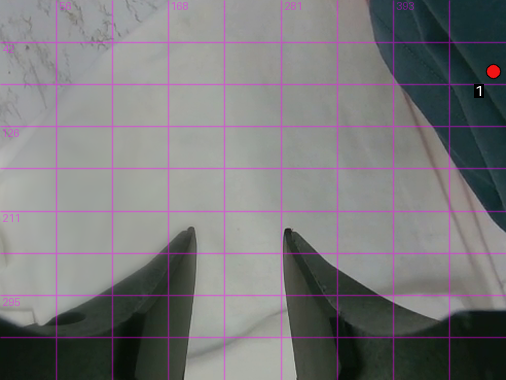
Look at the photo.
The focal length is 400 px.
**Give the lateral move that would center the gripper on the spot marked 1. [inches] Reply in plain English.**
The lateral offset of the spot marked 1 from the gripper fingertips is 3.6 inches to the right.

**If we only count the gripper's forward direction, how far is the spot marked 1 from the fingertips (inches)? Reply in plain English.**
In the pointing direction, the distance still to close between the jaws and the spot marked 1 is 1.7 inches.

